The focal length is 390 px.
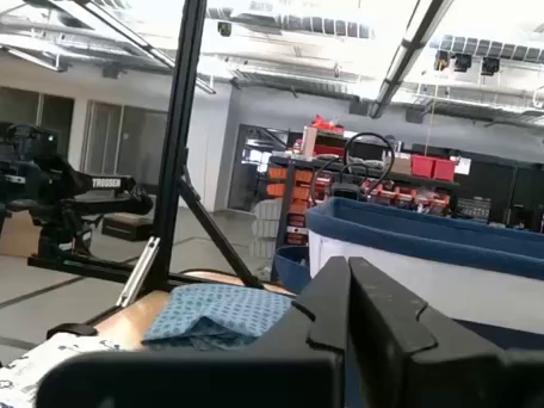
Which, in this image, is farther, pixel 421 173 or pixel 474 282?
pixel 421 173

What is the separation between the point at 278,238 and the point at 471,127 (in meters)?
3.178

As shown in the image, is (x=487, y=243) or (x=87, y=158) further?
(x=87, y=158)

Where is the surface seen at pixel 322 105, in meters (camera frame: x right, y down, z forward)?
(0.669, -1.283, 5.010)

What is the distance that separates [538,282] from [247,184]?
5061mm

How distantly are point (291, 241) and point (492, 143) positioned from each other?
3.206 m

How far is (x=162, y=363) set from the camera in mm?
36

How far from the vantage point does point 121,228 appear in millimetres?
3990

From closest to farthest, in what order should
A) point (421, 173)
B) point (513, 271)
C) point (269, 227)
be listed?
point (513, 271)
point (421, 173)
point (269, 227)

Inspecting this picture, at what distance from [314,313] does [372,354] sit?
0.017 meters

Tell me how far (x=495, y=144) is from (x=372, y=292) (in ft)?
16.701

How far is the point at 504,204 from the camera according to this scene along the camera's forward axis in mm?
4077

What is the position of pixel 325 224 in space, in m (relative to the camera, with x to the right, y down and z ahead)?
(0.027, 0.011, 0.197)

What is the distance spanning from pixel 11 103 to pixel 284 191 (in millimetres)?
4457

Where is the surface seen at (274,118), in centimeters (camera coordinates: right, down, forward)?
(5.0, -112.6, 513.4)

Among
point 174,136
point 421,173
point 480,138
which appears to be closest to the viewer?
point 174,136

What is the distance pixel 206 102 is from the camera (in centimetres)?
530.7

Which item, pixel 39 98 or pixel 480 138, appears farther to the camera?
pixel 39 98

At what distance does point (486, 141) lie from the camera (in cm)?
439.8

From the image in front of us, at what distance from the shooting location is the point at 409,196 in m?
2.148

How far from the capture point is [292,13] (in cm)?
349.3

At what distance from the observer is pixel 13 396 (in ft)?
1.117

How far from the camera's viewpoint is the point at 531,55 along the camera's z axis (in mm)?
3345
